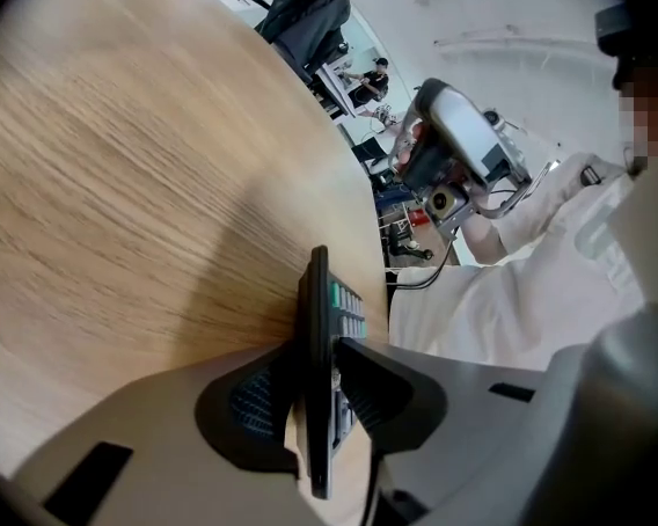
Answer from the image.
**Question:** Let me know the depth of the spot at pixel [388, 229]. (in mm) A rough figure will do. Number only.
**Answer:** 3322

**Question:** What distance is the spot at pixel [421, 173] from the camera at in mm? A rough figure will do. Number only.
**Answer:** 159

**Question:** Give me the depth of the spot at pixel [359, 125]. (in mm) A rough figure will do. Number only.
**Answer:** 3595

**Question:** Which has more distance from the camera: the spot at pixel [419, 195] or the spot at pixel [431, 117]?
**Answer:** spot at pixel [419, 195]

**Question:** How far back from the lens is the spot at pixel [472, 195] in mm? A rough figure will do. Number only.
**Answer:** 159

**Question:** camera to the spot at pixel [432, 204] distance pls
(in mm) A rough figure will do. Number only.
**Answer:** 184

